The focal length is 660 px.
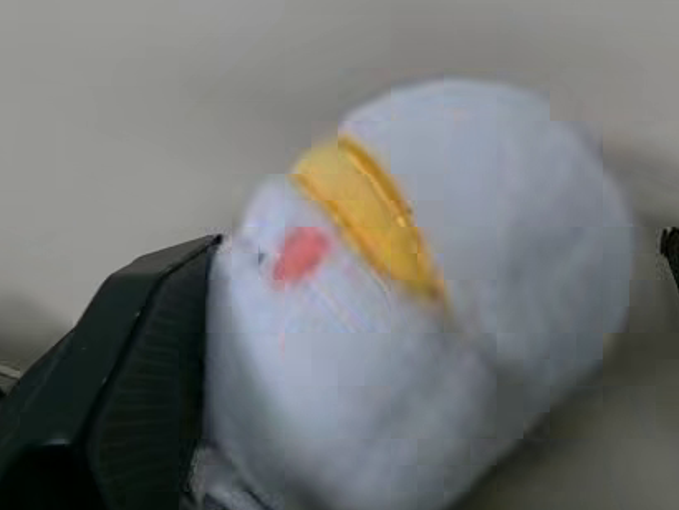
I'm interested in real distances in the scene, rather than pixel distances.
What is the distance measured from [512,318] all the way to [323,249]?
23 millimetres

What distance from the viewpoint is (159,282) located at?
78 mm

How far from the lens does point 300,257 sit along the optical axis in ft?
0.26

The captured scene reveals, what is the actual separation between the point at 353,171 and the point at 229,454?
3.9 cm

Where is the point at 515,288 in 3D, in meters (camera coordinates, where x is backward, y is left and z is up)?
(-0.074, -0.020, -0.004)

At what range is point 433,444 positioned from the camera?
2.97 inches

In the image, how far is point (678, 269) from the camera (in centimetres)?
9.4

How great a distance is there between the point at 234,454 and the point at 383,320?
2.8 cm

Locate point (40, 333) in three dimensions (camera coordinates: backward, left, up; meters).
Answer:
(-0.127, 0.055, -0.014)

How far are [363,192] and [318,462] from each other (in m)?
0.03

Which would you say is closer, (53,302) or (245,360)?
(245,360)

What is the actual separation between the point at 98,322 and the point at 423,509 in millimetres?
42

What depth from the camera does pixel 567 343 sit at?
80 millimetres

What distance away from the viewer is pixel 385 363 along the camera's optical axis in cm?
7.3

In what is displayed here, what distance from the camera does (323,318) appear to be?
0.07m

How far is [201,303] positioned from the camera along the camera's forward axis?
0.286 feet

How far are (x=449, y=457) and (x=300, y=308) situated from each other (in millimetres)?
24

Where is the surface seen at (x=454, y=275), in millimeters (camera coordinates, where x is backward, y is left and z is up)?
(-72, -13, -2)

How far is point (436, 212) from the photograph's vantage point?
0.07 metres

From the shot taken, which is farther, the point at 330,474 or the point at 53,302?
the point at 53,302

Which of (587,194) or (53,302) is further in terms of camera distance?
(53,302)
